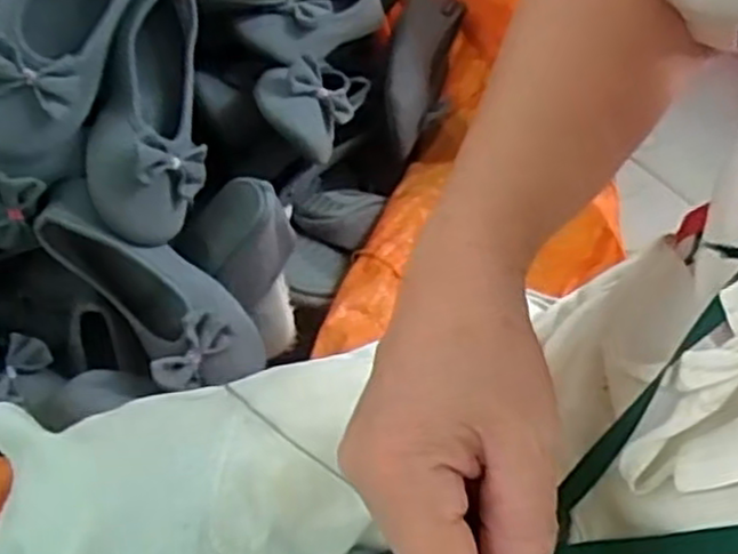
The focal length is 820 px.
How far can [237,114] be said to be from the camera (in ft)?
2.691

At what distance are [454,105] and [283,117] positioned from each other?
0.274 meters

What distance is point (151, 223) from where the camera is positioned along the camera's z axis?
67.1 cm

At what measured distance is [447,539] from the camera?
0.248 meters

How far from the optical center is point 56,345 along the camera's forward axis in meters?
0.742

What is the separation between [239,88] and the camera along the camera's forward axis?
825 millimetres

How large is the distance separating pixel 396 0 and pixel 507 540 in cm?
96.0

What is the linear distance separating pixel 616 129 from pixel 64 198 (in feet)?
1.601

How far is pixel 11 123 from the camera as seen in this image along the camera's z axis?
2.079ft

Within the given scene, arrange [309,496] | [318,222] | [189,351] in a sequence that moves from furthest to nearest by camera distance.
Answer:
[318,222]
[189,351]
[309,496]

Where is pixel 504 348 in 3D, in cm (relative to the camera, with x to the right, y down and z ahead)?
(4.4, 2.4, 27.3)

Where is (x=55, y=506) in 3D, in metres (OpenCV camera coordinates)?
(-0.146, 0.107, 0.370)

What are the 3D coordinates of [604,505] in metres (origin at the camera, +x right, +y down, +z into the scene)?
(0.088, 0.086, 0.313)

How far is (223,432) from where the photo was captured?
1.311ft

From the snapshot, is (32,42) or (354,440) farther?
(32,42)

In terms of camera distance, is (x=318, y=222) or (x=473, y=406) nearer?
(x=473, y=406)

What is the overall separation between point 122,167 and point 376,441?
0.463m

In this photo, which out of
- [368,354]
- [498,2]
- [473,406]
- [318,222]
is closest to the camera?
[473,406]

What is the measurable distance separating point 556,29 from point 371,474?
18.9 centimetres

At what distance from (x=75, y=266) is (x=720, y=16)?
52.1cm

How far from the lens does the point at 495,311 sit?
0.914 ft

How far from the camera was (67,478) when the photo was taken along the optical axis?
37.4 cm

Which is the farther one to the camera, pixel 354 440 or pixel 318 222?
pixel 318 222
